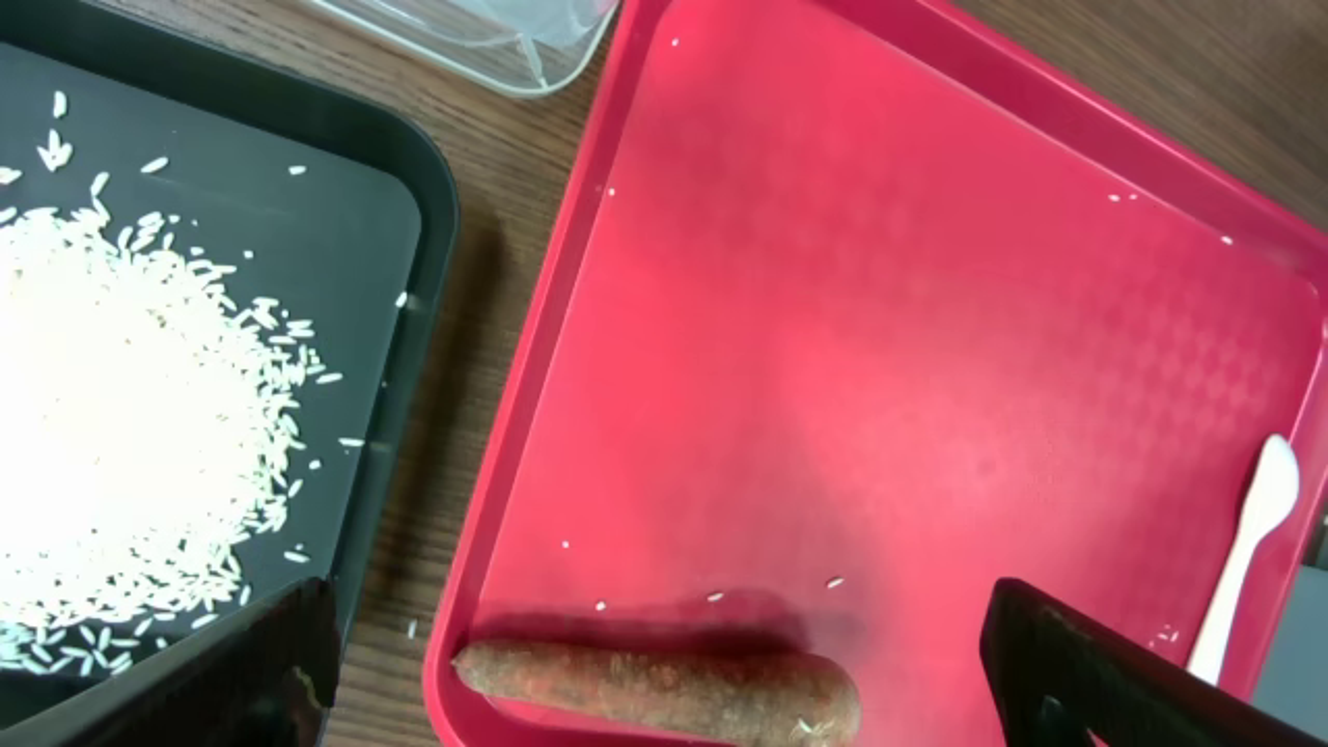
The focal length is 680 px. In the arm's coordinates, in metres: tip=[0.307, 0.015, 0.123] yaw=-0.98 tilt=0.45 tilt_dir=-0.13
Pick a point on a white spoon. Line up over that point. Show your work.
White spoon: at (1275, 486)
Spot straight below the gripper: (538, 427)
Error right in the picture ≈ 0.363 m
Error up in the picture ≈ -0.049 m
Picture right, in the arm's axes = (cos(yaw), sin(yaw)) = (cos(-0.98), sin(-0.98)) = (0.557, -0.830)
Picture up, in the arm's axes = (-sin(yaw), cos(yaw)) = (0.830, 0.557)
Move = error right · picture right + error up · picture up = 0.363 · (0.557, -0.830) + (-0.049) · (0.830, 0.557) = (0.162, -0.329) m
Goal = tip + move = (0.307, 0.015) + (0.162, -0.329) = (0.469, -0.314) m
Distance to move = √(0.162² + (-0.329)²) = 0.367 m
Lined up before the move (within 0.02 m)? 0.367 ≥ 0.02, so no
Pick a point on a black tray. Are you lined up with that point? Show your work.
Black tray: at (347, 227)
Spot straight below the gripper: (538, 427)
Error right in the picture ≈ -0.055 m
Error up in the picture ≈ 0.063 m
Picture right, in the arm's axes = (cos(yaw), sin(yaw)) = (cos(-0.98), sin(-0.98)) = (0.557, -0.830)
Picture up, in the arm's axes = (-sin(yaw), cos(yaw)) = (0.830, 0.557)
Move = error right · picture right + error up · picture up = -0.055 · (0.557, -0.830) + 0.063 · (0.830, 0.557) = (0.022, 0.081) m
Goal = tip + move = (0.307, 0.015) + (0.022, 0.081) = (0.329, 0.096) m
Distance to move = √(0.022² + 0.081²) = 0.084 m
Lined up (within 0.02 m)? 0.084 ≥ 0.02, so no
